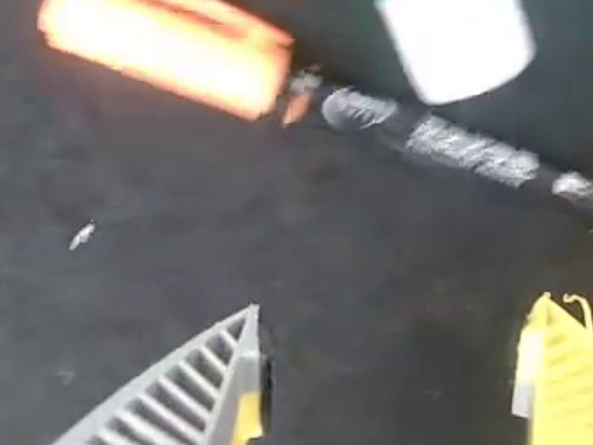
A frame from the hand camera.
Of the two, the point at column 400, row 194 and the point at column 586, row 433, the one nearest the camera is the point at column 586, row 433.
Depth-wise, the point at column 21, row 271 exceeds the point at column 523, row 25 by 3 centimetres.
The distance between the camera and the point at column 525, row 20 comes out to 15 centimetres.
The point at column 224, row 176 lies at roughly 17 centimetres from the camera.
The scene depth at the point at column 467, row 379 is 18 centimetres.
